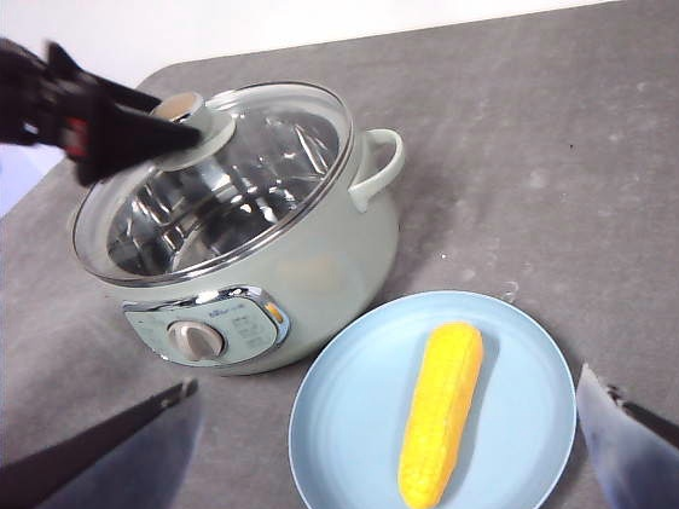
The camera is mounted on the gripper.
**Question:** Would moving the gripper rightward in the image take it from the corn toward the lid?
**Answer:** no

**Question:** Between the lid and the corn, which would max() with key set to pixel x return, the lid or the corn?
**Answer:** the corn

**Question:** After rotating the image 180 degrees, would the corn be shown higher than the lid?
**Answer:** yes

**Question:** If your backpack had only a little room left, which would be harder to squeeze in: the corn or the lid?
**Answer:** the lid

